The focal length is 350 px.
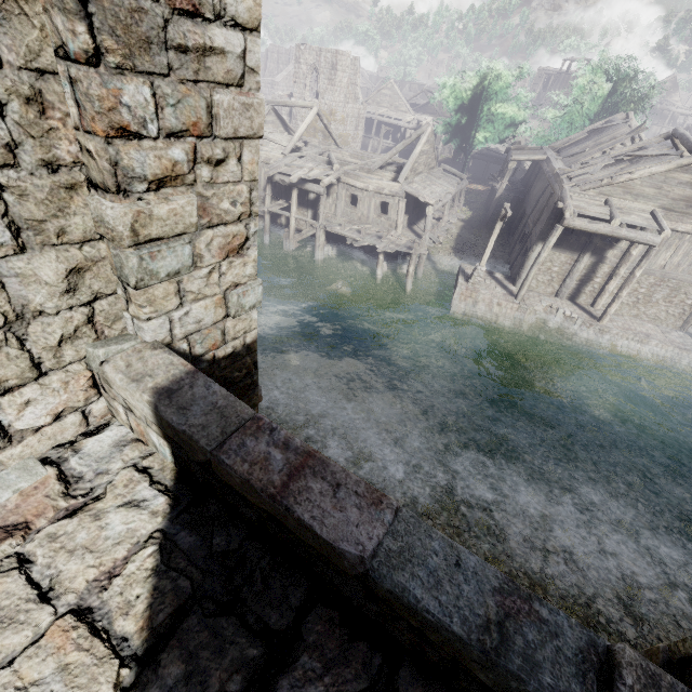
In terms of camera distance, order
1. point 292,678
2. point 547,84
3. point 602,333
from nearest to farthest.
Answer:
point 292,678 < point 602,333 < point 547,84

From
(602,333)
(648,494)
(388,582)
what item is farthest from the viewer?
(602,333)

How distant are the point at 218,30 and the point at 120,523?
3502 millimetres

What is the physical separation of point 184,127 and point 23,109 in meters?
0.84

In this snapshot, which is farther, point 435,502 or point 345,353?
point 345,353

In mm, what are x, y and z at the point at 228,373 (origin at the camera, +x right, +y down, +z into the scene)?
(-1377, 324, 4062)

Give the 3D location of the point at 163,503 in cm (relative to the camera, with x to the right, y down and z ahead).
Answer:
(-144, 124, 273)

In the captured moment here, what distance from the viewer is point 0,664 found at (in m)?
1.92

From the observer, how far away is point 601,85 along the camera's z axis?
101 ft

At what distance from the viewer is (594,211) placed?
57.7 feet

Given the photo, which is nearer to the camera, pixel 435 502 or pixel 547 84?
pixel 435 502

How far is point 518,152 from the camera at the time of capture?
27.9 metres

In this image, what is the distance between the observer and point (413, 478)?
36.6ft

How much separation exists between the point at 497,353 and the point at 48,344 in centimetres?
1896

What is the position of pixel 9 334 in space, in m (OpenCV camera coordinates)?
(-2.27, -0.08, 2.33)

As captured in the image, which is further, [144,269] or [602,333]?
[602,333]

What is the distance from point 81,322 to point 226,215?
4.69 ft

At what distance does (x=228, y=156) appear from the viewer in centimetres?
276

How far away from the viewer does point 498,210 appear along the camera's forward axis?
1287 inches

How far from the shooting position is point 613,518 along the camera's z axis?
435 inches

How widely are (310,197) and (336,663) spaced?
89.3ft

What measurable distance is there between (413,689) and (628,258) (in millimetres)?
24098

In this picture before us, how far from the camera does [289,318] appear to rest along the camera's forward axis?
1883 cm
